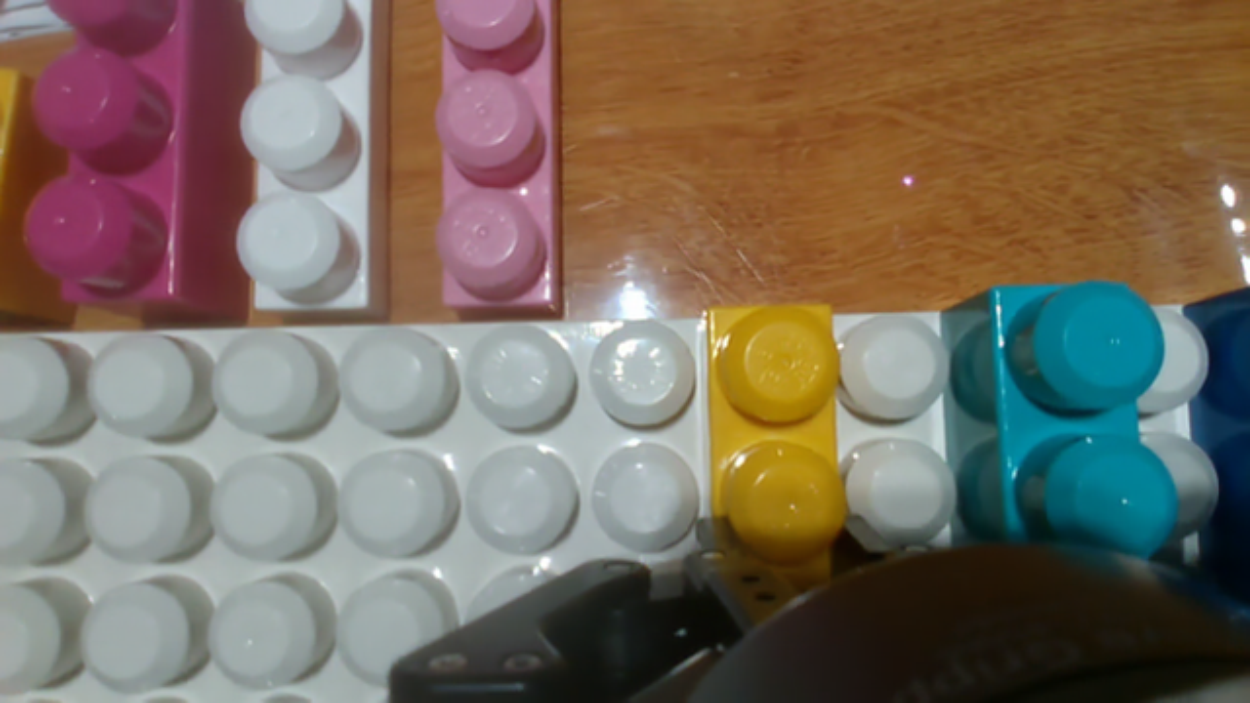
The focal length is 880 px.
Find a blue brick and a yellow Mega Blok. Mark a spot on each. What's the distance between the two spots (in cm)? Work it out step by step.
Blue brick: pixel (1057, 344), depth ≈ 18.3 cm
Yellow Mega Blok: pixel (778, 496), depth ≈ 18.2 cm
Gap across the image ≈ 6.6 cm
Depth gap = 18.3 - 18.2 = 0.1 cm
Straight-line distance = √(gap across the image² + depth gap²) = √(6.6² + 0.1²) = 6.6 cm
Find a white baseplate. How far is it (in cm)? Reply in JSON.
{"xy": [588, 436], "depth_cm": 23.2}
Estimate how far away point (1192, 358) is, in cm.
21.5
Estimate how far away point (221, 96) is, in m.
0.247
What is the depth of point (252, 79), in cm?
26.3
